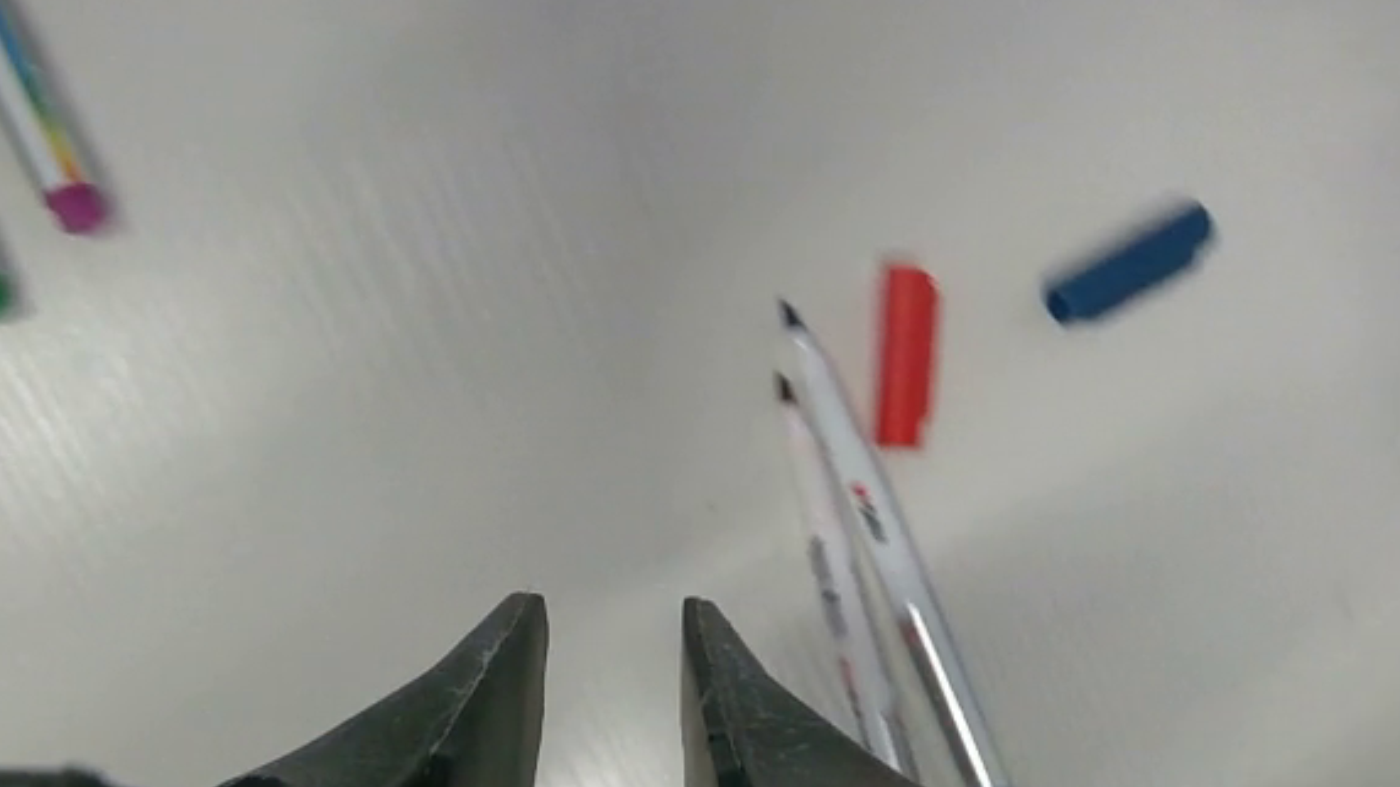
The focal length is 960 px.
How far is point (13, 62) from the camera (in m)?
0.202
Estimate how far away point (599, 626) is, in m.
0.225
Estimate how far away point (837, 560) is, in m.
0.227
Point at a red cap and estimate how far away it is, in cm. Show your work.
Pixel: (908, 342)
Edges: (902, 446), (912, 264)
Apparent size = sqrt((912 - 902)**2 + (446 - 264)**2) = 182 px
Actual size ~ 4.2 cm
Depth = focal length * actual size / apparent size = 960 * 4.2 / 182 = 22.2 cm
